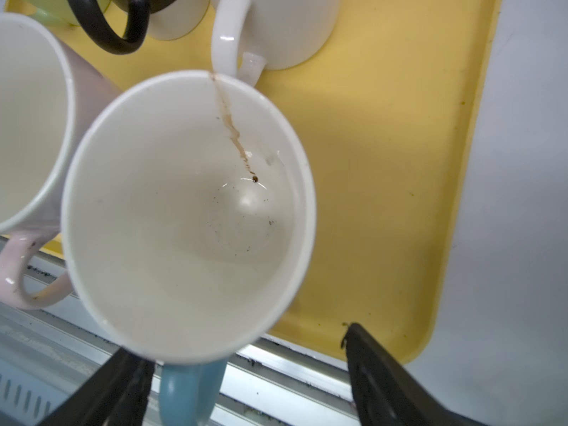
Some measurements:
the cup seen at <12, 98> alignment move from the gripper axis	left 11.4 centimeters, then up 7.7 centimeters
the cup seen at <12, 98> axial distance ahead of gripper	6.5 centimeters
